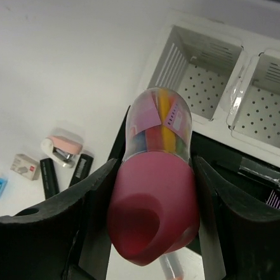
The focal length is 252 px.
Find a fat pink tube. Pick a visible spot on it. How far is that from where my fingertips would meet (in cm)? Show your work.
Where the fingertips would meet: at (156, 161), depth ≈ 14.9 cm
Fat pink tube: at (155, 184), depth ≈ 10.3 cm
Forward = object depth - fingertip depth = 10.3 - 14.9 = -4.6 cm
Right of the fingertips ≈ 0.1 cm
Down from the fingertips ≈ 0.3 cm
Distance = sqrt(forward^2 + right^2 + down^2) = sqrt((-4.6)^2 + 0.1^2 + 0.3^2) = 4.6 cm
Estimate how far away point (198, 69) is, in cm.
35.1
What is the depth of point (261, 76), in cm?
28.0
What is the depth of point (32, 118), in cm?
46.4
